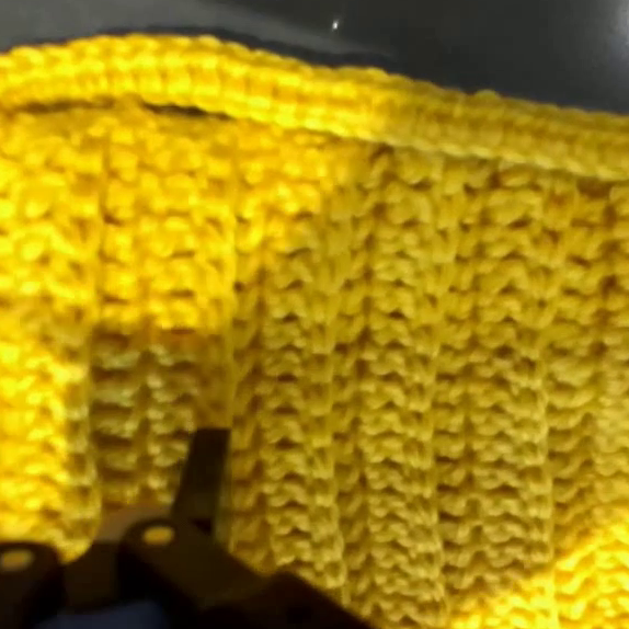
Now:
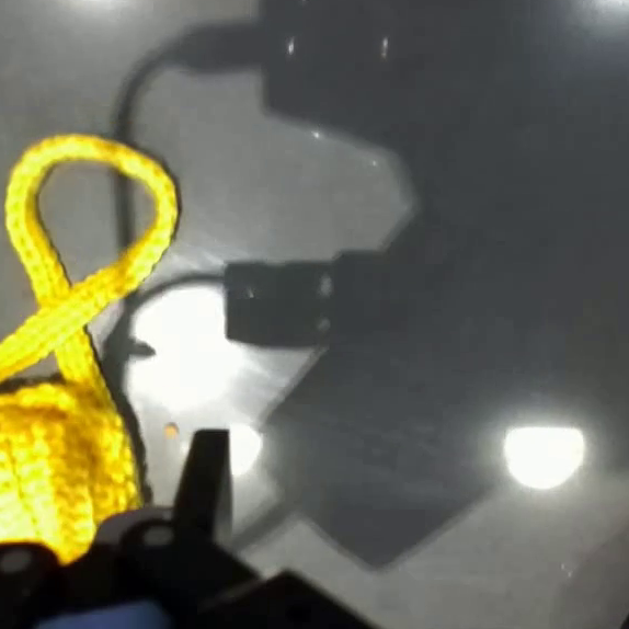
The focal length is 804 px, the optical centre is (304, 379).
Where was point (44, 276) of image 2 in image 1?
out of view
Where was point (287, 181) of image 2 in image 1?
out of view
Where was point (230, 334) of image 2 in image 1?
out of view
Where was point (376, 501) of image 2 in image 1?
out of view
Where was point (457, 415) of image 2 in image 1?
out of view
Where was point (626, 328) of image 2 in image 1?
out of view
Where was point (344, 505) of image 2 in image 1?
out of view
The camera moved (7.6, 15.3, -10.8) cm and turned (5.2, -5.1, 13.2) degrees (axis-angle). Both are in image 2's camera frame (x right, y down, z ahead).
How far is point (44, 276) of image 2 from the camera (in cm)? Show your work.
Same point in image 1: out of view, so can't triangulate
Estimated depth ≈ 29.9 cm
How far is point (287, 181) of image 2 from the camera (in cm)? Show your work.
Same point in image 1: out of view, so can't triangulate
Estimated depth ≈ 30.5 cm
